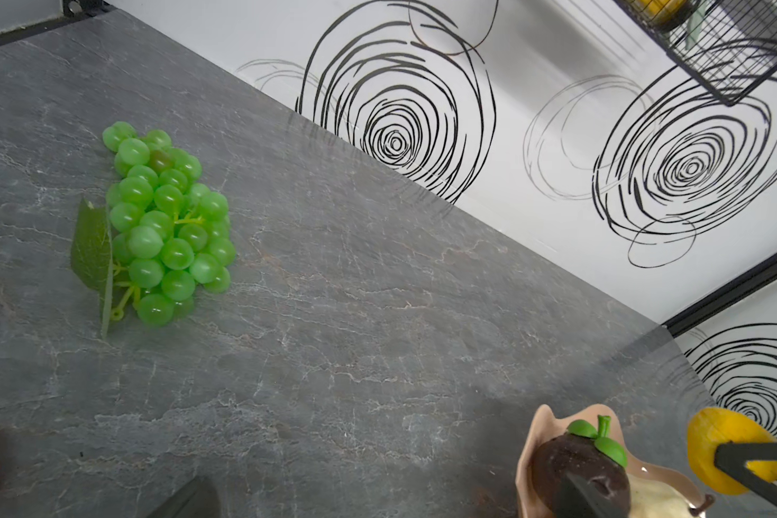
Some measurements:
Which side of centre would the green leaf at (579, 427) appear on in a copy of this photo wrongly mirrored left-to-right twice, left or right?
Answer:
right
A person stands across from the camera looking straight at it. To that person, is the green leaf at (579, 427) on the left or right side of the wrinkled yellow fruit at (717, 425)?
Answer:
right
